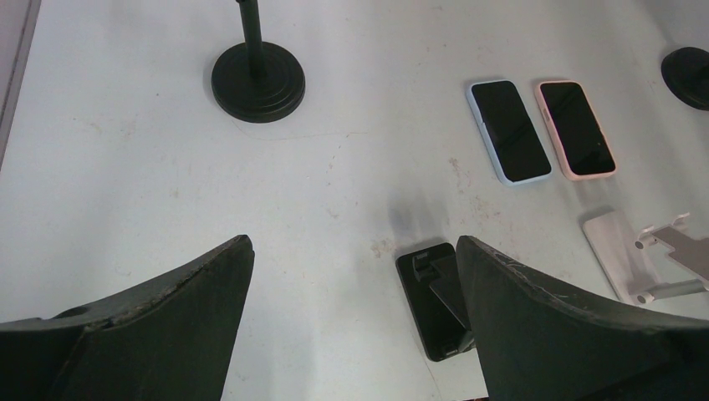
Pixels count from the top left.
Query: For the light blue case at (506, 181), what's the left/right correction for the gripper?
Result: For the light blue case at (506, 181): 19.0 cm right.
Query: Are my finger tips less than 86 cm off from the pink case at (572, 175)? Return a boolean.
Result: true
Query: fingertips to the black stand at (257, 73), forward component along the gripper's pointing direction only?
Result: Approx. 30.6 cm.
Query: Could you work out how far sideways the hand has to go to line up with the black stand at (257, 73)?
Result: Estimate: 11.5 cm left.
